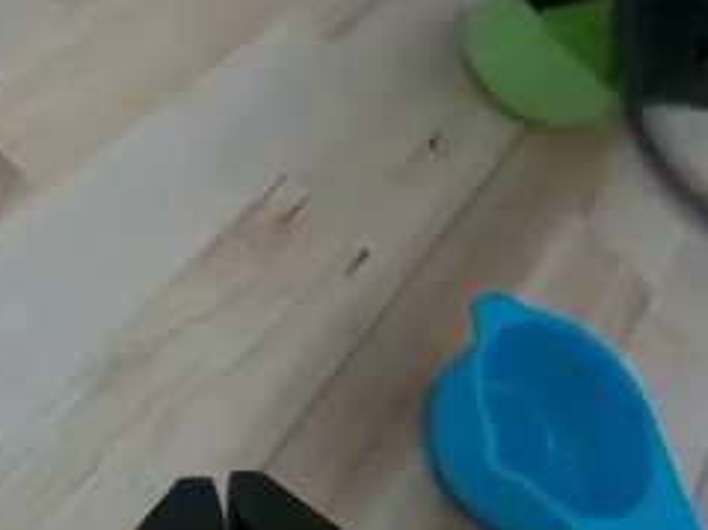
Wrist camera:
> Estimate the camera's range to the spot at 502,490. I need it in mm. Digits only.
267
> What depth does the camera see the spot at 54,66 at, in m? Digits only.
0.294
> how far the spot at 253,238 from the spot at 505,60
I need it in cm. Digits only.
14.5
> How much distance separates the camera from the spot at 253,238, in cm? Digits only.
30.2
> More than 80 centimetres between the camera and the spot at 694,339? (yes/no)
no
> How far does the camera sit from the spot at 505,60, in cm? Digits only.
39.6
